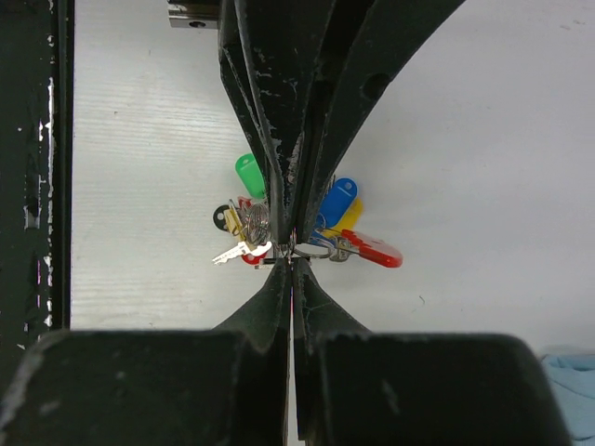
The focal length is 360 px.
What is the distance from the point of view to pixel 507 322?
34.5 centimetres

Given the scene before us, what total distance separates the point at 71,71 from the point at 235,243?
193mm

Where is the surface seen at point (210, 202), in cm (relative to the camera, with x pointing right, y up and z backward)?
(-7.3, 1.9, -30.7)

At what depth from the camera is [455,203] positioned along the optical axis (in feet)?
1.098

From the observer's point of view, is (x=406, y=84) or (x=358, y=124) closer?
(x=358, y=124)

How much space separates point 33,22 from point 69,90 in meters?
0.056

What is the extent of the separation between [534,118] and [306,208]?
0.319 metres

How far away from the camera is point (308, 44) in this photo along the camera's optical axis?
0.079 metres

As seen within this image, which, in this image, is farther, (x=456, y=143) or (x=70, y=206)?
(x=456, y=143)

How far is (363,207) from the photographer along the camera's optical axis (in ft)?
1.055

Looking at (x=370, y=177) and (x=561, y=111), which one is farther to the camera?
(x=561, y=111)

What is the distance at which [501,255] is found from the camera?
1.123 feet

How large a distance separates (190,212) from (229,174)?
1.81 inches

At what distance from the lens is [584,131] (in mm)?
351

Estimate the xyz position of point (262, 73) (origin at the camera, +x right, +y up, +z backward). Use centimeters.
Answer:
(-0.8, 3.6, -8.7)

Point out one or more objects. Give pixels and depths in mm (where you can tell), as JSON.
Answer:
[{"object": "keys", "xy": [337, 200], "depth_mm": 303}, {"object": "keyring", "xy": [353, 248]}]

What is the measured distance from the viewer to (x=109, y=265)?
0.298 metres

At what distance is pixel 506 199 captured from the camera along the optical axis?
1.120ft
